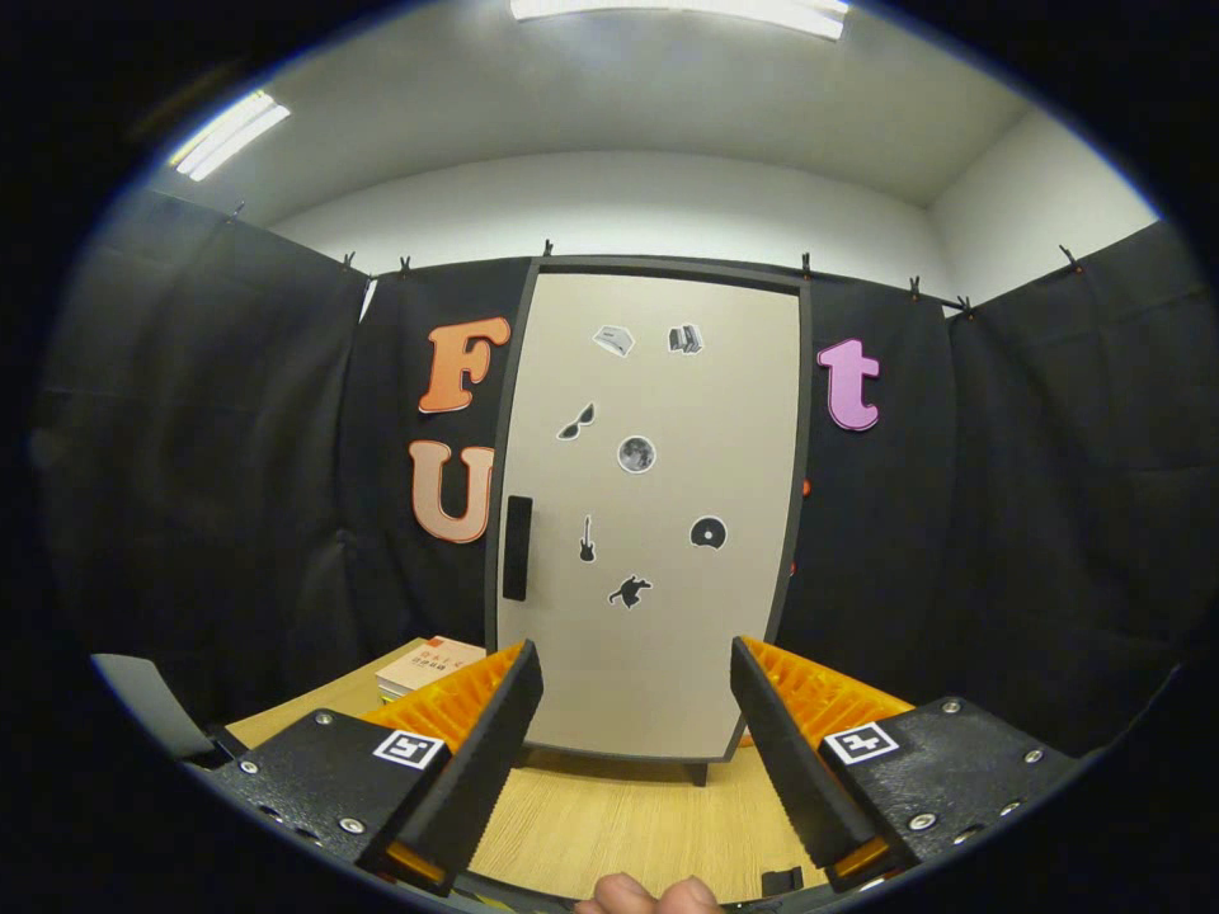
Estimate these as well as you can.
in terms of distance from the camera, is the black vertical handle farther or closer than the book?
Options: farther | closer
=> closer
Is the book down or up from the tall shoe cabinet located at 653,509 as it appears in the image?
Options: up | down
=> down
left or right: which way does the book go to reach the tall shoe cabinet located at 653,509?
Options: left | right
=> right
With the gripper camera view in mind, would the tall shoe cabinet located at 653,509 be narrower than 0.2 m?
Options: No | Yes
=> No
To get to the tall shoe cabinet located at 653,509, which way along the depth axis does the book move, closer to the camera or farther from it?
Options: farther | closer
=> closer
